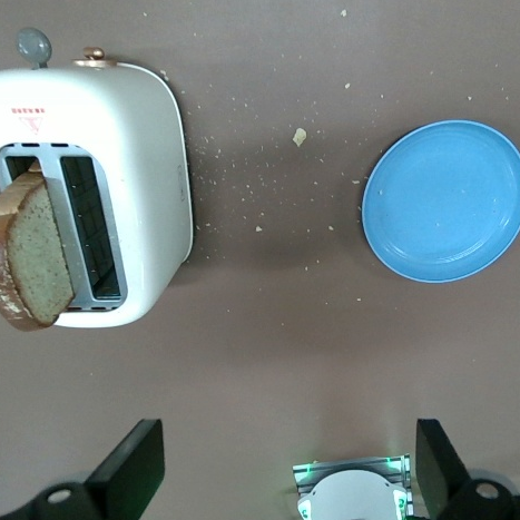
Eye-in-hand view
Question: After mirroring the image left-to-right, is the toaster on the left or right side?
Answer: right

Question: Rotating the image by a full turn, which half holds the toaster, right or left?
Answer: left

